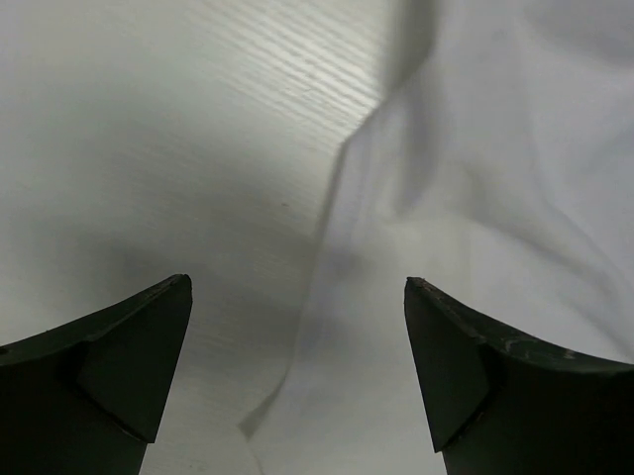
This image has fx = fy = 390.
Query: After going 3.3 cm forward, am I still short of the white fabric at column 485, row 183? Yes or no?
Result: yes
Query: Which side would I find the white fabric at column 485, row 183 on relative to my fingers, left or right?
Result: right
